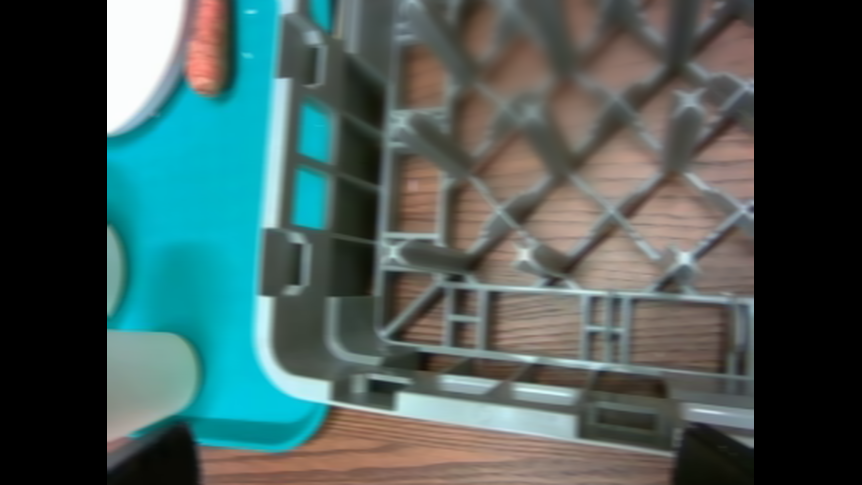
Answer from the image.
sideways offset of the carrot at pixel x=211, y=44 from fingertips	0.153 m left
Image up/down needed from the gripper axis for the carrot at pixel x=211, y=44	up
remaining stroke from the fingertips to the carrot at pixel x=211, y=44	0.295 m
